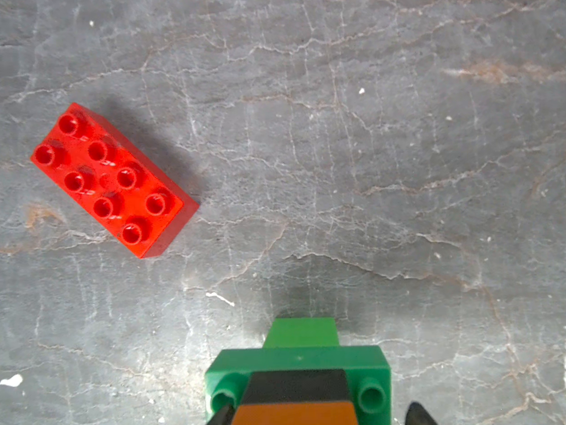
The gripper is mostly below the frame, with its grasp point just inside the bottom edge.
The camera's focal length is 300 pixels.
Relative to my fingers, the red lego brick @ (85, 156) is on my left.
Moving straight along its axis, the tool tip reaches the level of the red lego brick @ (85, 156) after 7.5 cm.
